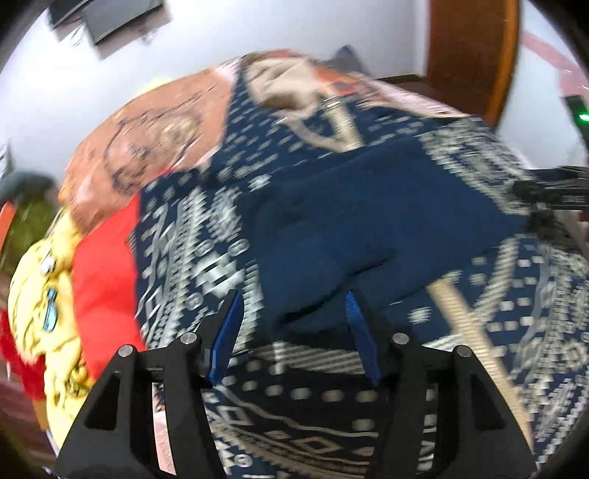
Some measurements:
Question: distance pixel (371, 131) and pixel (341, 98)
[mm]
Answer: around 51 mm

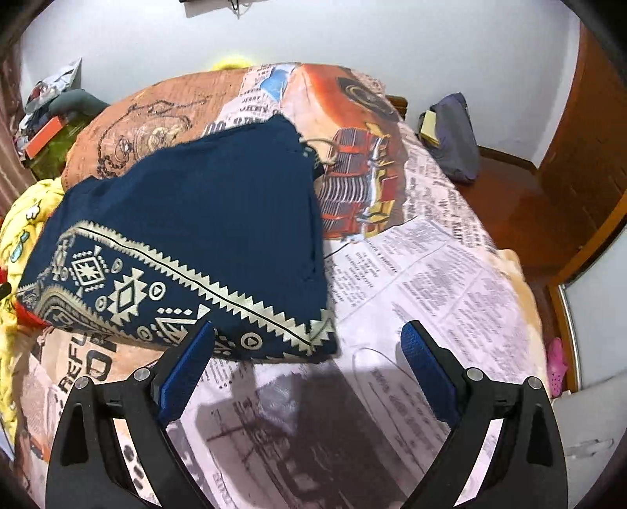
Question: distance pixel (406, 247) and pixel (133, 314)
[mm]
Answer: around 213 mm

